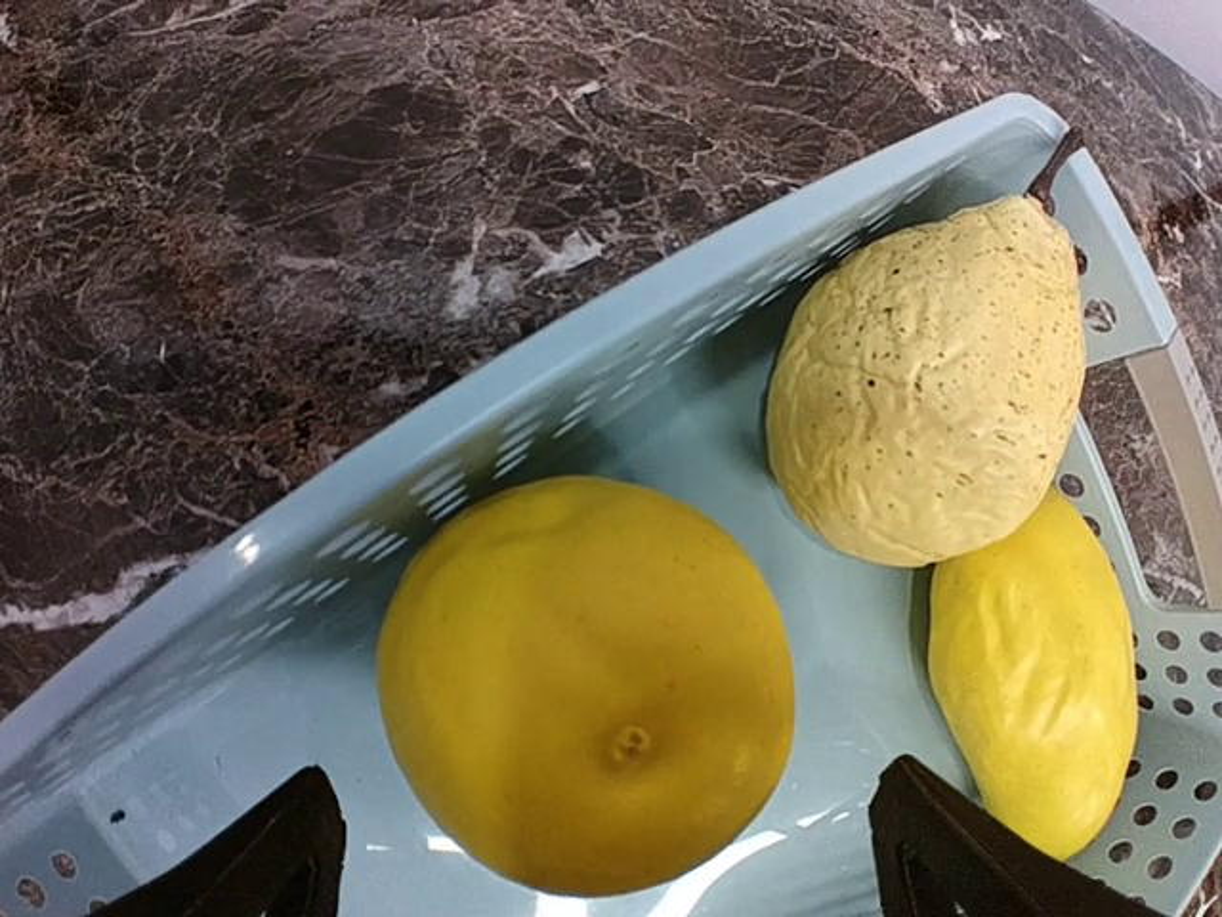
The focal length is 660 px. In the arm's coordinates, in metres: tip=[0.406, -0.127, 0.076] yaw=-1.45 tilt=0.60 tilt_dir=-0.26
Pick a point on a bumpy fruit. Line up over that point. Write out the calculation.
Bumpy fruit: at (927, 381)
Going straight down, the gripper lands at: (610, 808)
Error right in the image ~ 0.057 m
Error up in the image ~ 0.069 m
Image right, in the arm's axes = (cos(yaw), sin(yaw)) = (cos(-1.45), sin(-1.45)) = (0.121, -0.993)
Image up, in the arm's axes = (-sin(yaw), cos(yaw)) = (0.993, 0.121)
Move = error right * image right + error up * image up = 0.057 * (0.121, -0.993) + 0.069 * (0.993, 0.121) = (0.075, -0.048) m
Target = tip + move = (0.406, -0.127) + (0.075, -0.048) = (0.481, -0.175) m
Length of the move = sqrt(0.075**2 + (-0.048)**2) = 0.089 m
Lined up already (within 0.02 m)? 0.089 >= 0.02, so no
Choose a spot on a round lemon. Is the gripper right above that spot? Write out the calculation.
Round lemon: at (581, 679)
Going straight down, the gripper lands at: (610, 808)
Error right in the image ~ -0.006 m
Error up in the image ~ 0.023 m
Image right, in the arm's axes = (cos(yaw), sin(yaw)) = (cos(-1.45), sin(-1.45)) = (0.121, -0.993)
Image up, in the arm's axes = (-sin(yaw), cos(yaw)) = (0.993, 0.121)
Move = error right * image right + error up * image up = -0.006 * (0.121, -0.993) + 0.023 * (0.993, 0.121) = (0.022, 0.009) m
Target = tip + move = (0.406, -0.127) + (0.022, 0.009) = (0.428, -0.118) m
Length of the move = sqrt(0.022**2 + 0.009**2) = 0.024 m
Lined up (within 0.02 m)? 0.024 >= 0.02, so no
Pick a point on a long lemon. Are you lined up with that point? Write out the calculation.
Long lemon: at (1033, 669)
Going straight down, the gripper lands at: (610, 808)
Error right in the image ~ 0.109 m
Error up in the image ~ 0.007 m
Image right, in the arm's axes = (cos(yaw), sin(yaw)) = (cos(-1.45), sin(-1.45)) = (0.121, -0.993)
Image up, in the arm's axes = (-sin(yaw), cos(yaw)) = (0.993, 0.121)
Move = error right * image right + error up * image up = 0.109 * (0.121, -0.993) + 0.007 * (0.993, 0.121) = (0.020, -0.107) m
Target = tip + move = (0.406, -0.127) + (0.020, -0.107) = (0.426, -0.234) m
Length of the move = sqrt(0.020**2 + (-0.107)**2) = 0.109 m
Lined up (within 0.02 m)? 0.109 >= 0.02, so no
